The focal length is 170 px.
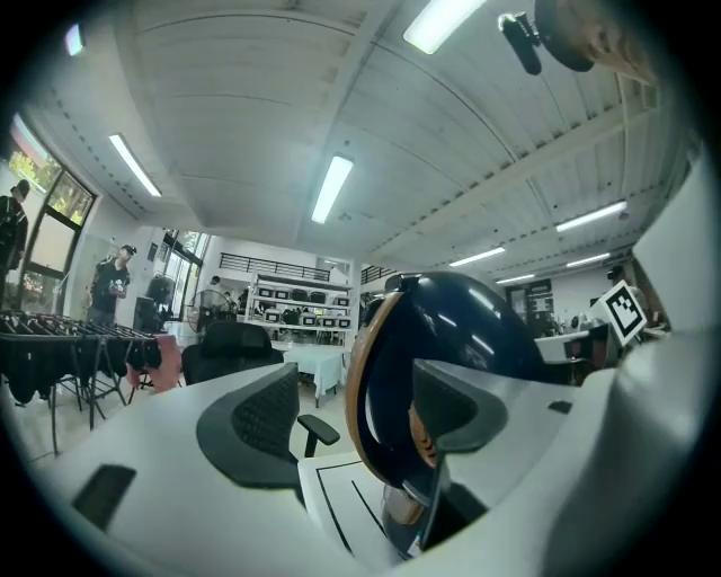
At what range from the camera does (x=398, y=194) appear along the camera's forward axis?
2.157 m

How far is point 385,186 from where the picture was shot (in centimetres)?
202.8

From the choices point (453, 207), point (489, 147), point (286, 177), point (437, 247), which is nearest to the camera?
point (489, 147)

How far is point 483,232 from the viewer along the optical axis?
2.732 m

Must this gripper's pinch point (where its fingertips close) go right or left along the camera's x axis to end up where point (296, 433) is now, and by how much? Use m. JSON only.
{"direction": "left", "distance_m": 0.627}

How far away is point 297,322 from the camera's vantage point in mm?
2919

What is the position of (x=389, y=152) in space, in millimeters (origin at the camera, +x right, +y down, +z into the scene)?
(325, -1366, 1526)

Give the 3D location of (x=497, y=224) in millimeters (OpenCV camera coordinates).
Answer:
(2454, -1012, 2429)

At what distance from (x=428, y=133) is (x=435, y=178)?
2.072ft

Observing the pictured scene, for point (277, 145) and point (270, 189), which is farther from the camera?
point (270, 189)

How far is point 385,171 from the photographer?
179.6 centimetres

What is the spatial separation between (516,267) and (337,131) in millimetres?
5756

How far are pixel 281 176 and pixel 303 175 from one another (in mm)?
304

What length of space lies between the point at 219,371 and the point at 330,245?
341.6 centimetres

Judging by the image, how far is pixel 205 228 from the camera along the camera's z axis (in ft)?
8.552

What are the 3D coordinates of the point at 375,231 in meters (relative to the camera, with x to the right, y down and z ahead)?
(0.333, -0.976, 3.195)

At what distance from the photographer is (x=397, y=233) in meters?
3.206

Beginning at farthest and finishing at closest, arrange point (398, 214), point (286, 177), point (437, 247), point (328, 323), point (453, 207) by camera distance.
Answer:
1. point (437, 247)
2. point (328, 323)
3. point (398, 214)
4. point (453, 207)
5. point (286, 177)

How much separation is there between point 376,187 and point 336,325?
7.989ft

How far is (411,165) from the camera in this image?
5.433ft

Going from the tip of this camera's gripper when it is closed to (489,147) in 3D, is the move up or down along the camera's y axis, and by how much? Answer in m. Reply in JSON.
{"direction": "up", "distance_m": 1.445}

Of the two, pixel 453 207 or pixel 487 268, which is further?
pixel 487 268

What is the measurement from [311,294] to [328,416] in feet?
6.604

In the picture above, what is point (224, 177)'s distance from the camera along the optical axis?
1.720m

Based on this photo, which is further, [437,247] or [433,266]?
[433,266]

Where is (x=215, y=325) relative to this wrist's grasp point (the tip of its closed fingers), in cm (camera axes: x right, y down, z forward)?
(-67.9, 15.0, 53.9)

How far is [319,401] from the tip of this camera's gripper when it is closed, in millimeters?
2584
